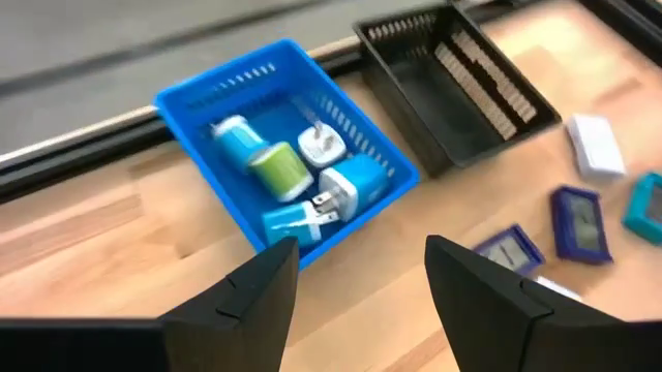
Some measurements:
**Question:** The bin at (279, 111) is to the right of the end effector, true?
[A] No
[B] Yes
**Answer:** [A] No

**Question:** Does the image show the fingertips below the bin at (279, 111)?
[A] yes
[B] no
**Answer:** [A] yes

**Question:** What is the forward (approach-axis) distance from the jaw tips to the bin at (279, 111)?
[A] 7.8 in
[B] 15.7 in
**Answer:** [A] 7.8 in

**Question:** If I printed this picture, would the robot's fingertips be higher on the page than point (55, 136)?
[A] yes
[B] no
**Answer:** [B] no

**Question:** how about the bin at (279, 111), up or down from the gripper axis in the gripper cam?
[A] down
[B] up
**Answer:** [B] up

